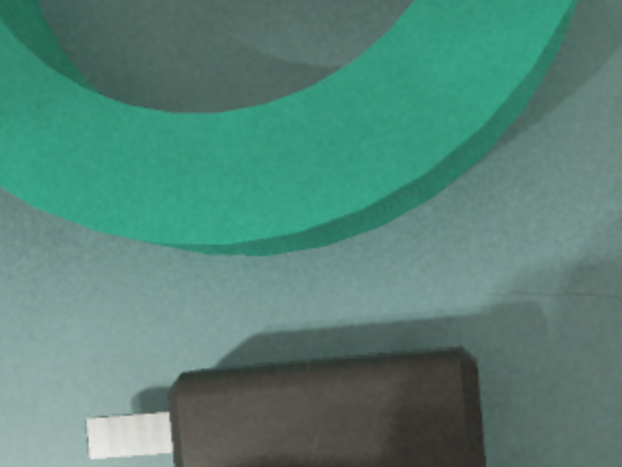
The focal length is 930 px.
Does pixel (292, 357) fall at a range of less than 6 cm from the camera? Nope.
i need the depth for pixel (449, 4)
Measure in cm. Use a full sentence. The estimated depth of pixel (449, 4) from the camera is 12.9 cm.
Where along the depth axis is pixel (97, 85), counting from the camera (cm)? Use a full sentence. Looking through the camera, pixel (97, 85) is about 16.4 cm away.
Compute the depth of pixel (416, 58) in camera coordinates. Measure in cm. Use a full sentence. Pixel (416, 58) appears at a camera distance of 12.9 cm.
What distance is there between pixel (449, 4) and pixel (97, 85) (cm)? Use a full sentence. As the crow flies, pixel (449, 4) to pixel (97, 85) is 6.5 cm.
